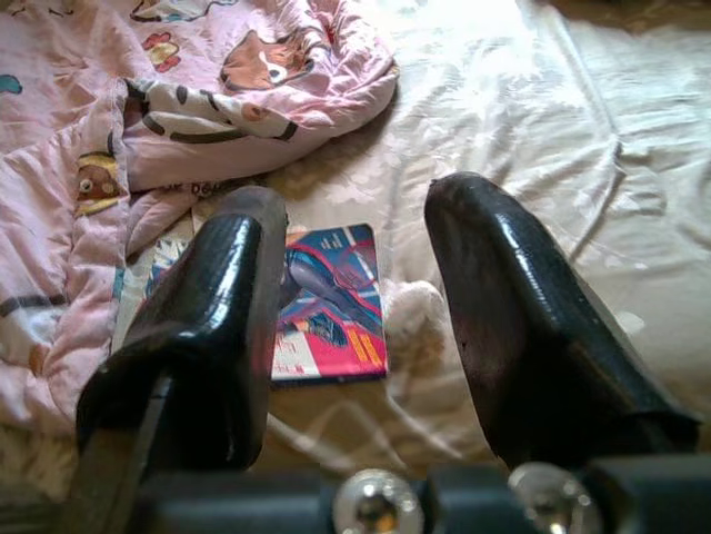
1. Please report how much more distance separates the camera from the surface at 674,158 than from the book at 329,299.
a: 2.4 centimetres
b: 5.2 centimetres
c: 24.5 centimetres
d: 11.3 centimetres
d
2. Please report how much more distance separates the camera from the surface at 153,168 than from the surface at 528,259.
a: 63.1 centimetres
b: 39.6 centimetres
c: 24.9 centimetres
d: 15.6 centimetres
b
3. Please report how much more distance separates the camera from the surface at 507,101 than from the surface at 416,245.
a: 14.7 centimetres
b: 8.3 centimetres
a
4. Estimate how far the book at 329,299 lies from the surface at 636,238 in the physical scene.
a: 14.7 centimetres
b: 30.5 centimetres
b
